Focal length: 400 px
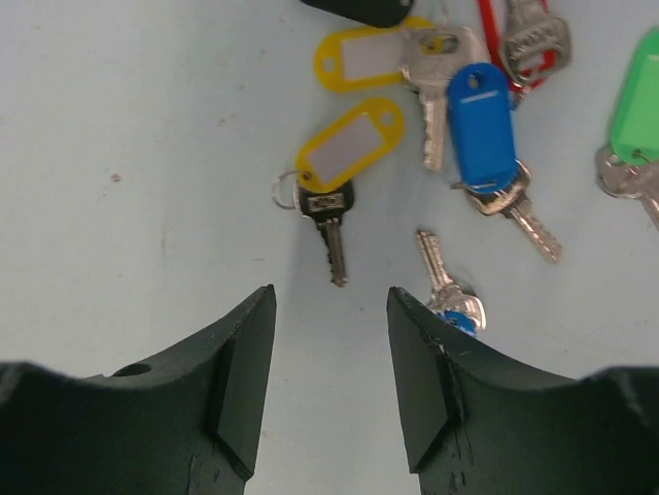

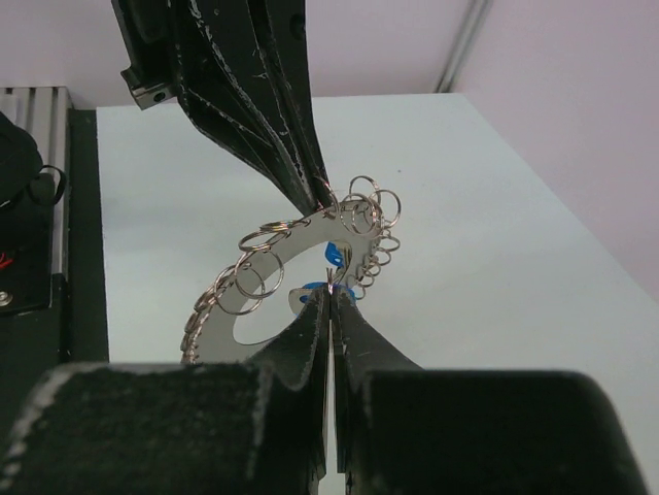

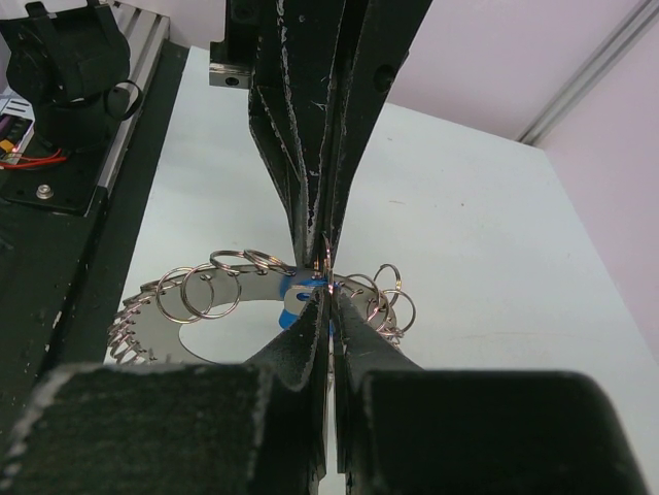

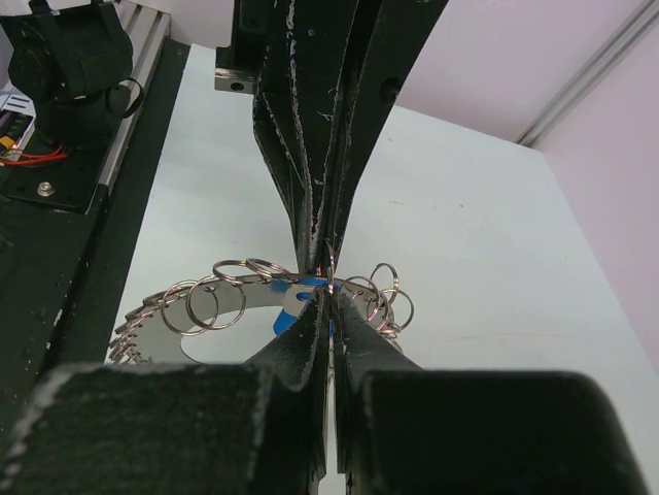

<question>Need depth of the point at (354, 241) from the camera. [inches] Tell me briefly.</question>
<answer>Maybe 19.7 inches.</answer>
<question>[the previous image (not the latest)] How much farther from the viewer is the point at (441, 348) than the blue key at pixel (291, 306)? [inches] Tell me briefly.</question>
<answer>Approximately 11.1 inches.</answer>
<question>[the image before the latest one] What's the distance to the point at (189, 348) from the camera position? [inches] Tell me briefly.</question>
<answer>The point at (189, 348) sits about 14.0 inches away.</answer>
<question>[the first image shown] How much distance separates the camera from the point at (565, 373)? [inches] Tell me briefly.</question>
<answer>Around 7.2 inches.</answer>
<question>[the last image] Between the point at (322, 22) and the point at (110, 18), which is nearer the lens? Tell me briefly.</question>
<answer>the point at (322, 22)</answer>
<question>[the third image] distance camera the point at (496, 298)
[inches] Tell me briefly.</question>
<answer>20.8 inches or so.</answer>
